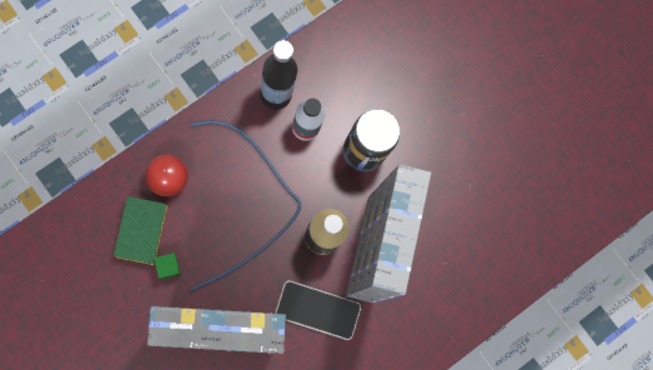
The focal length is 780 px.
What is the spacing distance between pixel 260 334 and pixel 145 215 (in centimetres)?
39.4

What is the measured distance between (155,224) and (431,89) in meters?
0.582

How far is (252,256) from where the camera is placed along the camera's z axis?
4.653 ft

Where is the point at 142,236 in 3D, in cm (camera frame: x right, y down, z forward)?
(-32.9, 9.3, 138.4)

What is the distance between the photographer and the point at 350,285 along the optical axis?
140.4cm

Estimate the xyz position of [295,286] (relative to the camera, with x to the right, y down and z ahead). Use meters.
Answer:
(-0.057, 0.185, 1.414)

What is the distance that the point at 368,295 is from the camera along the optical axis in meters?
1.309

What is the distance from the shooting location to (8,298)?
4.460 ft

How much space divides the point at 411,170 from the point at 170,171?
0.438 m

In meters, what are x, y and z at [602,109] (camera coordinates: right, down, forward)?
(0.531, -0.144, 1.557)

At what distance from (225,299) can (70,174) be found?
82.7cm

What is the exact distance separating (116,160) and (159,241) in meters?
0.172

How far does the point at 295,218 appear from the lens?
1.441 metres

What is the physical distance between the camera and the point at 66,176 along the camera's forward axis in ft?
6.641

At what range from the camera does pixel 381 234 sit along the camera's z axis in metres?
1.193

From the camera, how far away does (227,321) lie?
3.654ft

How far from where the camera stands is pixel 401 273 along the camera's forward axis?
1.162 meters
